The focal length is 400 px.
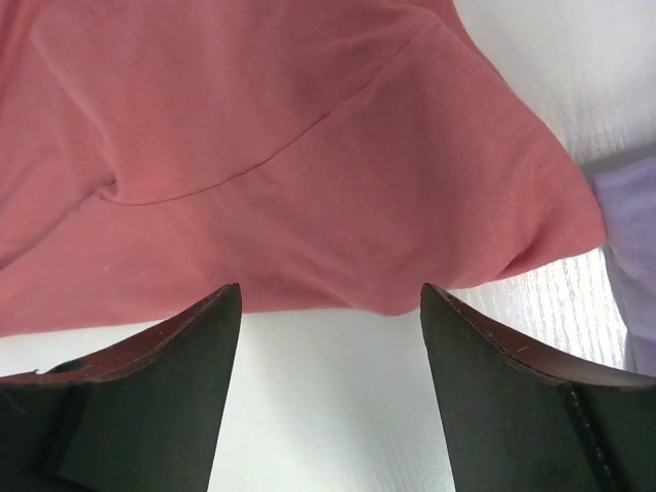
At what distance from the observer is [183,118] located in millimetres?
237

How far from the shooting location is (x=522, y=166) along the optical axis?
173 mm

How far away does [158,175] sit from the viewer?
9.87 inches

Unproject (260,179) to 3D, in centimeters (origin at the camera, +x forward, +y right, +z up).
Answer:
(23.0, -3.9, 3.6)

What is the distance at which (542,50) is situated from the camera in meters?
0.18

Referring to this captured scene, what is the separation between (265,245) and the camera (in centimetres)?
23.7

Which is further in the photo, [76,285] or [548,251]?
[76,285]

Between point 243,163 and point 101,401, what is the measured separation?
0.19 m

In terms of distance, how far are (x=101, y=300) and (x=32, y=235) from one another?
75 millimetres

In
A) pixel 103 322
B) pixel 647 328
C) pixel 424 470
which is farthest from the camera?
pixel 103 322

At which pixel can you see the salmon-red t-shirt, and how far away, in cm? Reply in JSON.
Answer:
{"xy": [308, 154], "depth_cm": 21.9}

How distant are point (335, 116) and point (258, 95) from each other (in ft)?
0.15

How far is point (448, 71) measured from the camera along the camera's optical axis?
0.19 meters

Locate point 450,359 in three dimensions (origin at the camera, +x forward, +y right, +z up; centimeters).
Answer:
(11.0, 3.4, -3.3)

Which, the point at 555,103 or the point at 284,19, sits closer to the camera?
the point at 555,103

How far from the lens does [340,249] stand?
0.23 m

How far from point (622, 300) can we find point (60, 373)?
220 mm

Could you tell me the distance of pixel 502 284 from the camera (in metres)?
0.20
